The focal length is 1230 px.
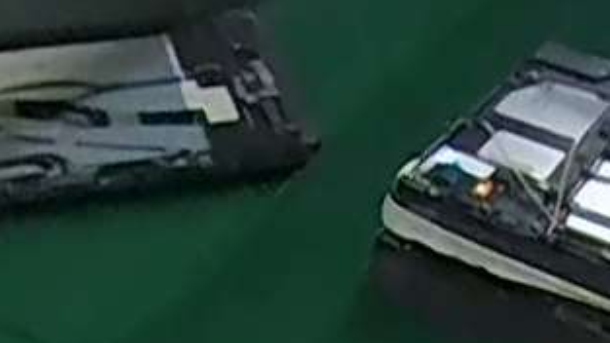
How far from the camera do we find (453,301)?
19.34 inches

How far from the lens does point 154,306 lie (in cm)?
52.2

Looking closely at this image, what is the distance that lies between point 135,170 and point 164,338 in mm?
107

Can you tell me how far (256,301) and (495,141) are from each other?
0.12 meters

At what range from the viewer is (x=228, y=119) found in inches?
24.65

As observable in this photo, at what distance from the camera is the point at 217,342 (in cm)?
50.6

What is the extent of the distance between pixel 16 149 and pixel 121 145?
5.0cm

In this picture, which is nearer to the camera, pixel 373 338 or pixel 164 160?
pixel 373 338

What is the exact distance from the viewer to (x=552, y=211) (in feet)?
1.57

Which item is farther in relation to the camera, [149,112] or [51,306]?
[149,112]

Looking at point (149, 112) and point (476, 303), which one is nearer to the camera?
point (476, 303)

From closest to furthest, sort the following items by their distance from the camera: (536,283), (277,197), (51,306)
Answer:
(536,283), (51,306), (277,197)

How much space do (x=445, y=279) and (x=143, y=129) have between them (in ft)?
0.63

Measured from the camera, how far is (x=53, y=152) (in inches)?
23.35

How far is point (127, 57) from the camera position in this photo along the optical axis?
681mm

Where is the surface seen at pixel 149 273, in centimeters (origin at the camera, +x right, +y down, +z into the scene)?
(-6.8, 4.5, 53.7)

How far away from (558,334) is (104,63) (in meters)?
0.31

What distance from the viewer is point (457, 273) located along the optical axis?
1.624ft

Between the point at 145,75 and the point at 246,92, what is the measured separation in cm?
5.9

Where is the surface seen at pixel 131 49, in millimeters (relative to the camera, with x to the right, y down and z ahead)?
(-96, -68, 688)

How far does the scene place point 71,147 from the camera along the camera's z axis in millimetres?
599

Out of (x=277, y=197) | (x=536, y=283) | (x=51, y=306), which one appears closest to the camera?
(x=536, y=283)

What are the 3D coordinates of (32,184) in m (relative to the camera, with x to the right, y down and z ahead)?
(-0.127, 0.006, 0.576)
